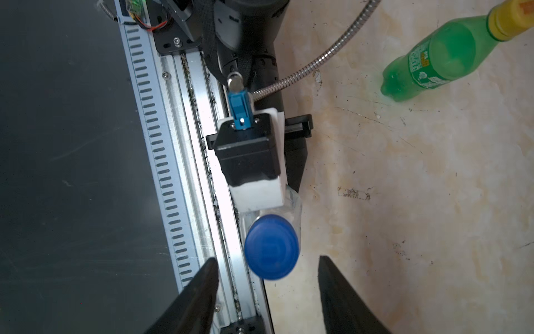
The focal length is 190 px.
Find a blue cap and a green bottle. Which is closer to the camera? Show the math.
Blue cap: pixel (271, 248), depth ≈ 10.2 cm
Green bottle: pixel (433, 60), depth ≈ 21.8 cm
Depths: 10.2 < 21.8
Answer: blue cap
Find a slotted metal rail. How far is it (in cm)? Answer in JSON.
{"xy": [161, 173], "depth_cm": 29.4}
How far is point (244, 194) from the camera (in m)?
0.11
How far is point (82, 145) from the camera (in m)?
0.28
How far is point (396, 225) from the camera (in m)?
0.32
